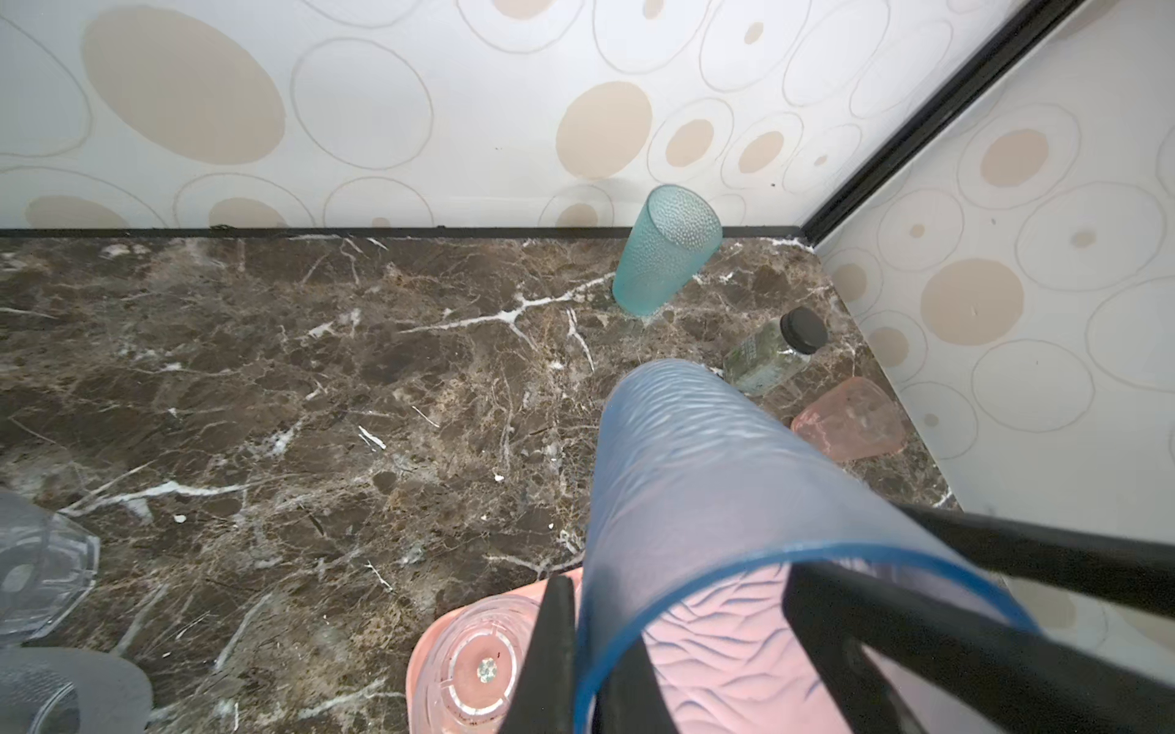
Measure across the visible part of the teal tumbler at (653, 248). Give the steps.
Actual size ≈ 7.2 cm
Edge pixels: (629, 237), (698, 270)
Apparent size = sqrt((698 - 629)^2 + (270 - 237)^2) = 76 px
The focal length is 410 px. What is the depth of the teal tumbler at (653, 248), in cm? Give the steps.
Distance = focal length * actual size / apparent size = 410 * 7.2 / 76 = 38.8 cm
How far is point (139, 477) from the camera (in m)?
0.271
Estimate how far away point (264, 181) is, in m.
0.363
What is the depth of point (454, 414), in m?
0.354
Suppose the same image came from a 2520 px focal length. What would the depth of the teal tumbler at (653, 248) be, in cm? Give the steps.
Distance = focal length * actual size / apparent size = 2520 * 7.2 / 76 = 238.7 cm
